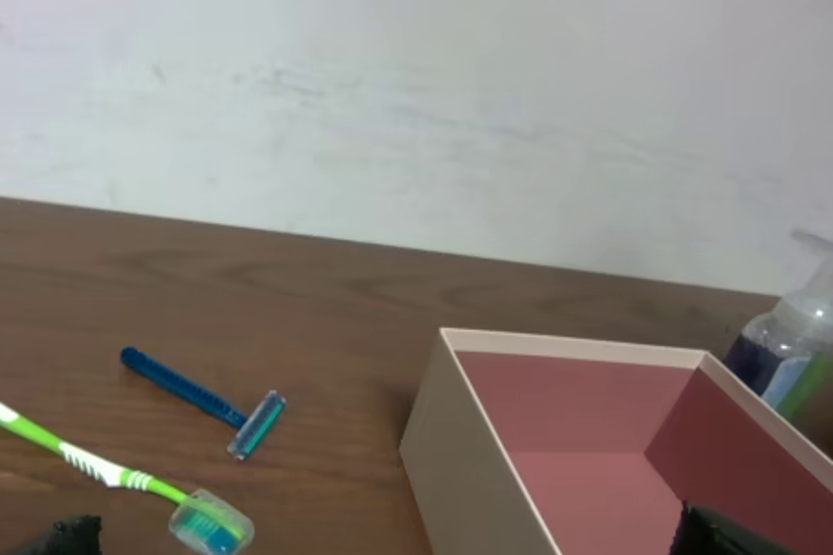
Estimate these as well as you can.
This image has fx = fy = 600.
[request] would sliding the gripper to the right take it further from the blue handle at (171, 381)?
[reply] Yes
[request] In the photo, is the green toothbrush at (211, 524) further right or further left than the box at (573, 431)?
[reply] Left
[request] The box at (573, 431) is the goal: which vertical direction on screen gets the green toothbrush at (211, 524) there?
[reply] Up
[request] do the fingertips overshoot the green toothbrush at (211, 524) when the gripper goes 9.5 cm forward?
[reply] No
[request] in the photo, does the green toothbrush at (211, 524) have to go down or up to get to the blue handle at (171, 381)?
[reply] Up
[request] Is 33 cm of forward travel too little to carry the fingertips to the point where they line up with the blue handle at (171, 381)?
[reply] No
